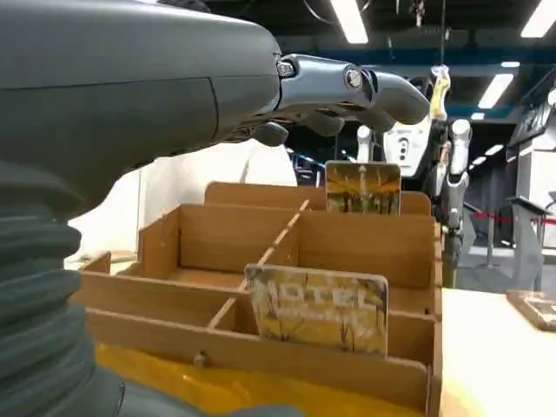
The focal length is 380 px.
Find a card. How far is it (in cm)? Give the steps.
Pixel: (318, 307)
Opposite edges: (252, 302), (387, 316)
Apparent span = sqrt((387 - 252)^2 + (316 - 302)^2) = 136 px
Actual span ≈ 5.3 cm
Distance from the camera = focal length * actual span / apparent span = 380 * 5.3 / 136 = 14.8 cm
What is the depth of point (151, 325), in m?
0.165
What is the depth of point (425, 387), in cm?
14.3
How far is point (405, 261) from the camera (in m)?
0.264
